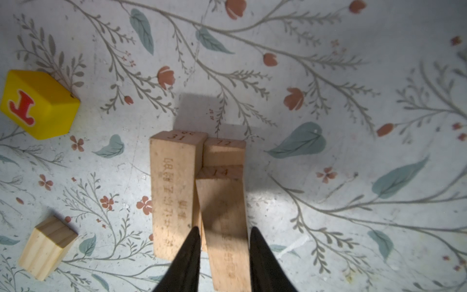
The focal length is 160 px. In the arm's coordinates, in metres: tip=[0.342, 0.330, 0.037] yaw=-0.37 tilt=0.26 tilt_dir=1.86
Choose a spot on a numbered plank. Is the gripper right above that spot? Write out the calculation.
Numbered plank: pixel (175, 147)
Going straight down, the gripper lands at: (223, 236)
Error right in the image ≈ -0.023 m
Error up in the image ≈ 0.050 m
Image right, in the arm's axes = (cos(yaw), sin(yaw)) = (cos(-0.37), sin(-0.37)) = (0.932, -0.362)
Image up, in the arm's axes = (-sin(yaw), cos(yaw)) = (0.362, 0.932)
Move = error right × image right + error up × image up = -0.023 × (0.932, -0.362) + 0.050 × (0.362, 0.932) = (-0.003, 0.055) m
New position = tip + move = (0.342, 0.330) + (-0.003, 0.055) = (0.339, 0.385) m
Length of the move = √((-0.003)² + 0.055²) = 0.055 m
Lined up (within 0.02 m)? 0.055 ≥ 0.02, so no
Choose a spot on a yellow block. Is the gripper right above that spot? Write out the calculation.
Yellow block: pixel (39, 104)
Going straight down, the gripper lands at: (223, 236)
Error right in the image ≈ -0.111 m
Error up in the image ≈ 0.068 m
Image right, in the arm's axes = (cos(yaw), sin(yaw)) = (cos(-0.37), sin(-0.37)) = (0.932, -0.362)
Image up, in the arm's axes = (-sin(yaw), cos(yaw)) = (0.362, 0.932)
Move = error right × image right + error up × image up = -0.111 × (0.932, -0.362) + 0.068 × (0.362, 0.932) = (-0.079, 0.104) m
New position = tip + move = (0.342, 0.330) + (-0.079, 0.104) = (0.263, 0.434) m
Length of the move = √((-0.079)² + 0.104²) = 0.131 m
Lined up (within 0.02 m)? 0.131 ≥ 0.02, so no
